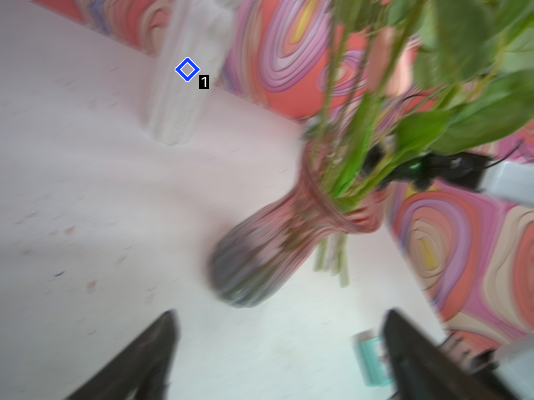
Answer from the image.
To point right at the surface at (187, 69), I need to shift 4.9 in to the left and 3.8 in up.
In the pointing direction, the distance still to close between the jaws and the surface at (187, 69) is 11.3 in.
